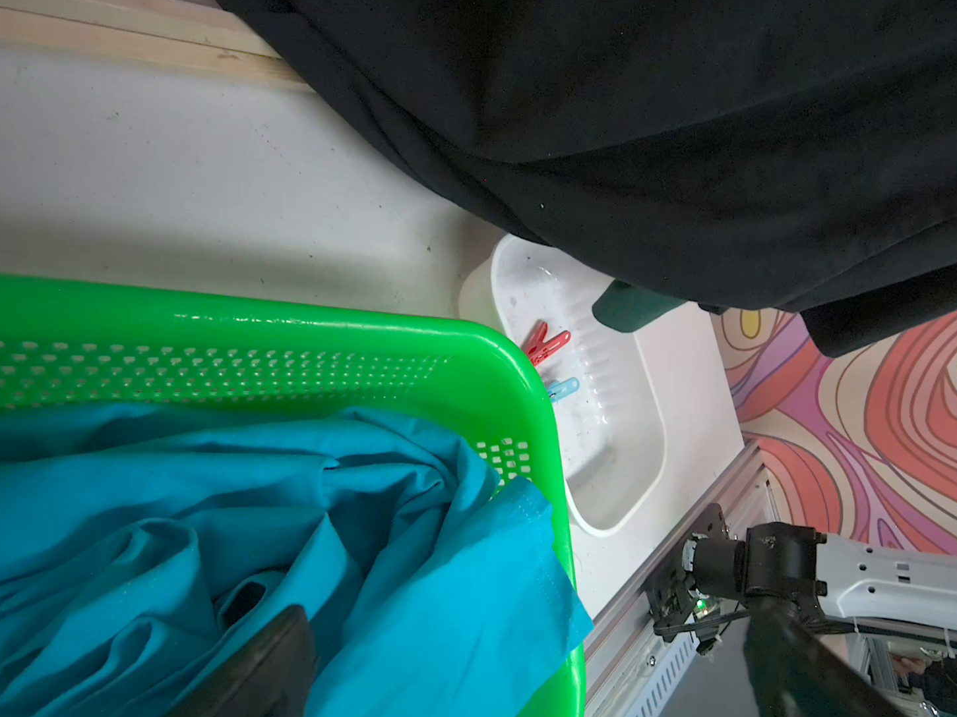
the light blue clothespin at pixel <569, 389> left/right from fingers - Right: 4 centimeters
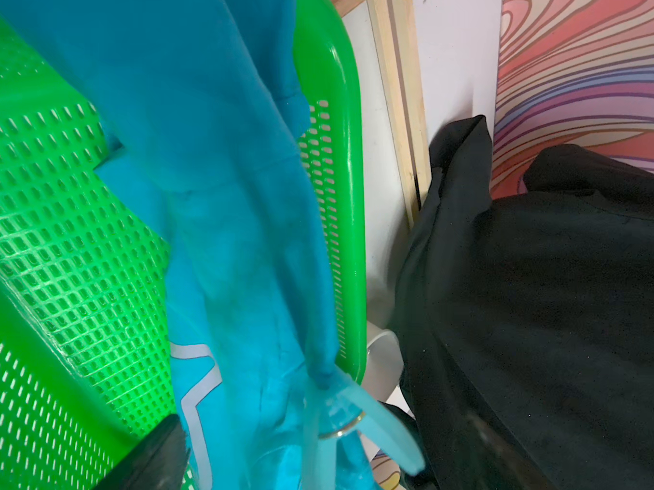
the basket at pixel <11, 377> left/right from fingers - Left: 19 centimeters
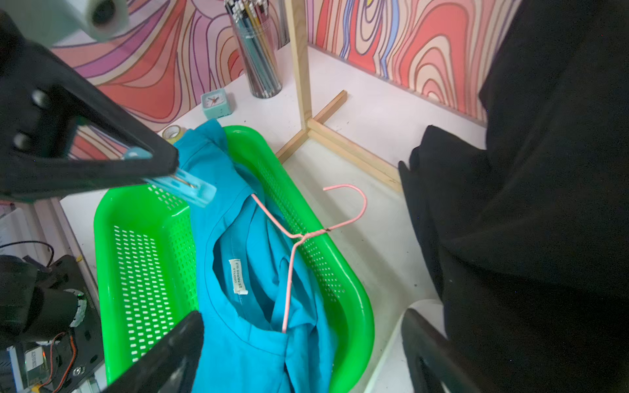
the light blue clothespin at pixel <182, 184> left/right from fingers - Left: 9 centimeters
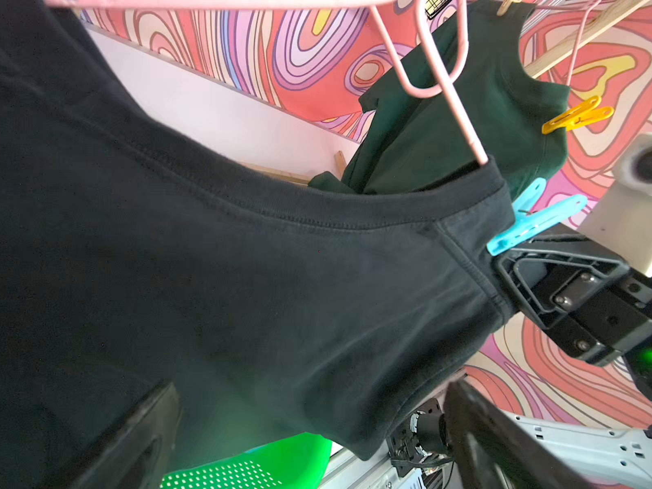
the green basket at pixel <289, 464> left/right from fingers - Left: 2 centimeters
